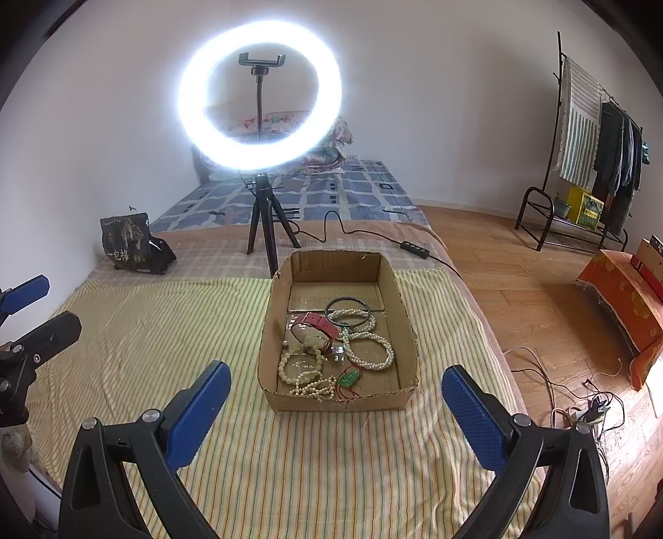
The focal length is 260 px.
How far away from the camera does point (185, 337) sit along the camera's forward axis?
35.8 centimetres

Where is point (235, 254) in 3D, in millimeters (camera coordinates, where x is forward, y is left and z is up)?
(551, 227, 80)

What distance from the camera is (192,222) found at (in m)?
0.73

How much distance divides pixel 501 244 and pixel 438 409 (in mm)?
1469

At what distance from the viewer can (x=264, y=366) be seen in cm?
27.1

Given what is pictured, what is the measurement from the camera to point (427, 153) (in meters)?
1.49

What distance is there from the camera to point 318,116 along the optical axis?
34.1cm

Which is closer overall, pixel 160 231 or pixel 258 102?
pixel 258 102

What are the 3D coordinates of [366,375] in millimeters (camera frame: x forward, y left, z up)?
(313, -41, -110)

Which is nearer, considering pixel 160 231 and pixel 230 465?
pixel 230 465

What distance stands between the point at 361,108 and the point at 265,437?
1721 millimetres

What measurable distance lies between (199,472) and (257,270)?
1.276 feet

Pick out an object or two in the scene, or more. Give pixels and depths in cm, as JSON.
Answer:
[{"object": "cardboard box", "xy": [408, 332], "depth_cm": 30.4}, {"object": "striped bedspread", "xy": [145, 332], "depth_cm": 35.8}, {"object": "jewelry", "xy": [350, 378], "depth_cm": 30.4}]

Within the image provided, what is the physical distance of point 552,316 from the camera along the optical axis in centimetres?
84.0

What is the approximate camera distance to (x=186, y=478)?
0.633 ft

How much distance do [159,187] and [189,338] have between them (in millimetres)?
831

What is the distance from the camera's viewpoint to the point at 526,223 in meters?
1.59

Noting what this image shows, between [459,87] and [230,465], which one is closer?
[230,465]
